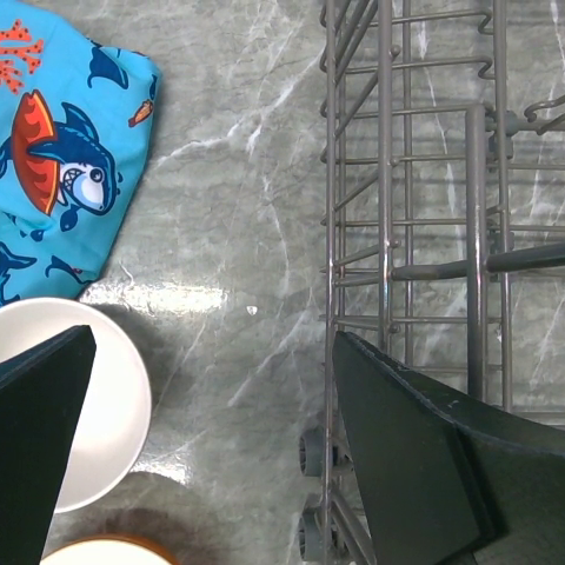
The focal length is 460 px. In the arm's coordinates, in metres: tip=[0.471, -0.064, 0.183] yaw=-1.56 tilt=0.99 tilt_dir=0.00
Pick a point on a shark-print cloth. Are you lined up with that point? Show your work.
Shark-print cloth: at (2, 126)
Spot straight below the gripper: (216, 338)
Offset right in the picture ≈ -0.135 m
Offset up in the picture ≈ 0.128 m
Picture right, in the arm's axes = (cos(yaw), sin(yaw)) = (cos(-1.56), sin(-1.56)) = (0.011, -1.000)
Picture up, in the arm's axes = (-sin(yaw), cos(yaw)) = (1.000, 0.011)
Move = offset right * picture right + offset up * picture up = -0.135 * (0.011, -1.000) + 0.128 * (1.000, 0.011) = (0.127, 0.136) m
Target = tip + move = (0.471, -0.064) + (0.127, 0.136) = (0.598, 0.072) m
Distance to move = sqrt(0.127^2 + 0.136^2) = 0.186 m
Lined up (within 0.02 m)? 0.186 >= 0.02, so no
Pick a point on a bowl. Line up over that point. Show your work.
Bowl: at (115, 417)
Spot straight below the gripper: (216, 338)
Offset right in the picture ≈ -0.064 m
Offset up in the picture ≈ -0.051 m
Picture right, in the arm's axes = (cos(yaw), sin(yaw)) = (cos(-1.56), sin(-1.56)) = (0.011, -1.000)
Picture up, in the arm's axes = (-sin(yaw), cos(yaw)) = (1.000, 0.011)
Move = offset right * picture right + offset up * picture up = -0.064 * (0.011, -1.000) + (-0.051) * (1.000, 0.011) = (-0.052, 0.063) m
Target = tip + move = (0.471, -0.064) + (-0.052, 0.063) = (0.419, -0.001) m
Distance to move = sqrt((-0.052)^2 + 0.063^2) = 0.082 m
Lined up already (within 0.02 m)? 0.082 >= 0.02, so no
